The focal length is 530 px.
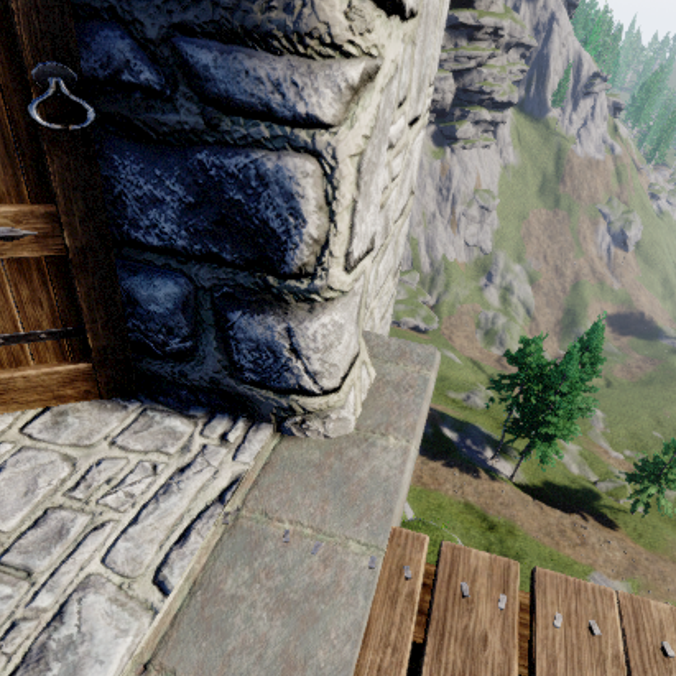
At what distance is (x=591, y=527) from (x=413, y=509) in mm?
15867

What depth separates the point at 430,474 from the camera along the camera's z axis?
40.8 meters

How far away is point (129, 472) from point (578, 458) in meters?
59.3

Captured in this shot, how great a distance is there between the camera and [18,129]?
1.55 meters

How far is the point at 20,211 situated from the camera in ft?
5.30

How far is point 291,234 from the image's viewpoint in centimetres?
158

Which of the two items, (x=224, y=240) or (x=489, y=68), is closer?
(x=224, y=240)

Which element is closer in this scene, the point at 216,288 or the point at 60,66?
the point at 60,66

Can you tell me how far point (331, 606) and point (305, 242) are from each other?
1.04 meters

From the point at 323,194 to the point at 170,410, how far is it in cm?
102

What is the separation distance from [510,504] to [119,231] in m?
42.9

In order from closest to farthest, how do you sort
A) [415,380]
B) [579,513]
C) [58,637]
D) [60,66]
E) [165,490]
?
[58,637] < [60,66] < [165,490] < [415,380] < [579,513]

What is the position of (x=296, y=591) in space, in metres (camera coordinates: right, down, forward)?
(-0.12, 0.73, 1.42)

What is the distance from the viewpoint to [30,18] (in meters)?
1.42

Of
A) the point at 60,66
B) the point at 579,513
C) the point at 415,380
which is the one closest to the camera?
the point at 60,66

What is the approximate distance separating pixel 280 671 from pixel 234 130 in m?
1.40

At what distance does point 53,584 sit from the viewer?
1.35 meters

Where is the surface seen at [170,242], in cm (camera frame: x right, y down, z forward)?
(-52, -28, 171)

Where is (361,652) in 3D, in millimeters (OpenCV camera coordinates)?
(61, 836, 1291)

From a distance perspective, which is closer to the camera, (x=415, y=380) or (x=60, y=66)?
(x=60, y=66)

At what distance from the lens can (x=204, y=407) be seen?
2.03 meters

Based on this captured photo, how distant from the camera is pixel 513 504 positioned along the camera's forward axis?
39.9 metres

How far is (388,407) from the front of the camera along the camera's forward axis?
2.19 metres
